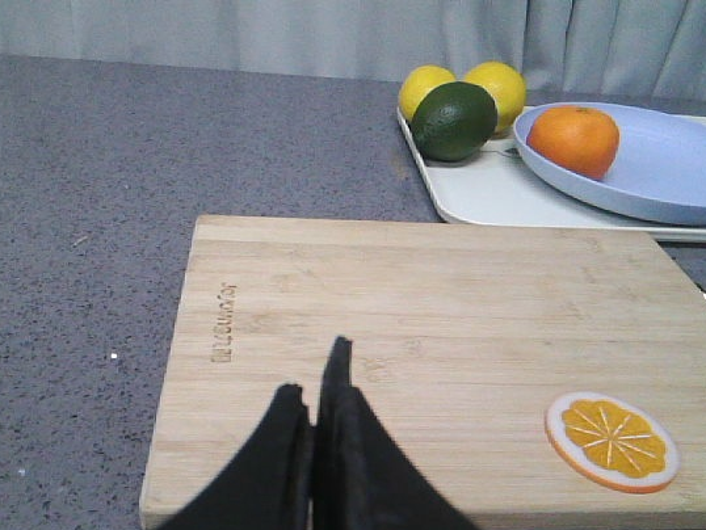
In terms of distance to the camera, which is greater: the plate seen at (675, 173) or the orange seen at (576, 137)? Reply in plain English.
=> Of the plate seen at (675, 173) and the orange seen at (576, 137), the more distant from the viewpoint is the plate.
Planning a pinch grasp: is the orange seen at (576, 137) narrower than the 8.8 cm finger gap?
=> yep
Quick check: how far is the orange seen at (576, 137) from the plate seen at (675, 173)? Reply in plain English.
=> The 3D distance between the orange seen at (576, 137) and the plate seen at (675, 173) comes to 15.6 cm.
